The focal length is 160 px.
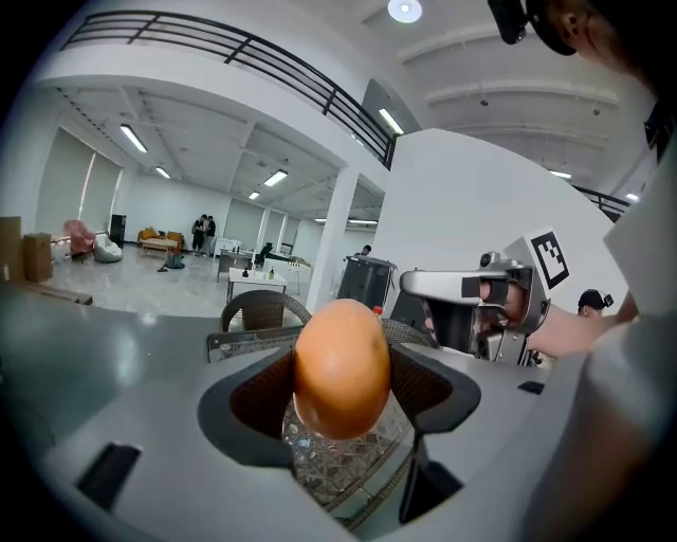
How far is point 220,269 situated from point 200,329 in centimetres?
251.4

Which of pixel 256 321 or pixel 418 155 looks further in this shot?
pixel 418 155

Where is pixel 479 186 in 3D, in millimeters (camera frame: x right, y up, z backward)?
(1849, 1098, -1564)

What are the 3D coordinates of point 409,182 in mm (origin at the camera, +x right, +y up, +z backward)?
(1161, 1444, -2326)

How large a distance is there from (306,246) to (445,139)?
5154 millimetres

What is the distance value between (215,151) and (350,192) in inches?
115.20

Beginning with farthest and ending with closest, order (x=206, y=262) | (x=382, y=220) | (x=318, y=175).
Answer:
(x=206, y=262) → (x=318, y=175) → (x=382, y=220)

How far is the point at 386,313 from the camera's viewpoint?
2269 millimetres

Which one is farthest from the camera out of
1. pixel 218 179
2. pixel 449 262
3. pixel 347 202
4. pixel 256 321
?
pixel 218 179

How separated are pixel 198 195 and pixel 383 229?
6.12m

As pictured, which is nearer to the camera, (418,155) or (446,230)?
(446,230)

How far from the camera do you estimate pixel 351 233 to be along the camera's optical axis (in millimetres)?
6024

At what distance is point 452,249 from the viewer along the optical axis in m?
1.83

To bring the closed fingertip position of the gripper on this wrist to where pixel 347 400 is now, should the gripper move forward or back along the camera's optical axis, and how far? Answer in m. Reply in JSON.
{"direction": "back", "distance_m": 0.021}

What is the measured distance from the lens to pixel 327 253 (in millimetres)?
2182

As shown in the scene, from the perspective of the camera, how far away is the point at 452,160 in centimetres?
181.6

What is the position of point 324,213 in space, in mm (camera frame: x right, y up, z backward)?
(-541, 1995, -5429)

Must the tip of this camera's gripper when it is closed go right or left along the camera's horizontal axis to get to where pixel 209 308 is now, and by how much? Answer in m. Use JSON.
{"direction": "left", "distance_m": 2.000}

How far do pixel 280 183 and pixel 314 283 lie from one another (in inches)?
124.91

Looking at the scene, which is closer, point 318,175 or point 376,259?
point 376,259

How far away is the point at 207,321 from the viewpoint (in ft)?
4.40

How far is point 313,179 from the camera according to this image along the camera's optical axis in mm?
3303

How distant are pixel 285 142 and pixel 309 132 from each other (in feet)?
2.51

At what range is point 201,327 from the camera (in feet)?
4.02

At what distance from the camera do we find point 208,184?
4136 mm

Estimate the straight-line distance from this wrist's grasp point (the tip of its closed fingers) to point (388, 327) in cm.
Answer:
96.9

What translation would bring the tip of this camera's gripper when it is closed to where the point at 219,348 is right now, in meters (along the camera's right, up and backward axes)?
(-0.383, -0.194, -0.291)
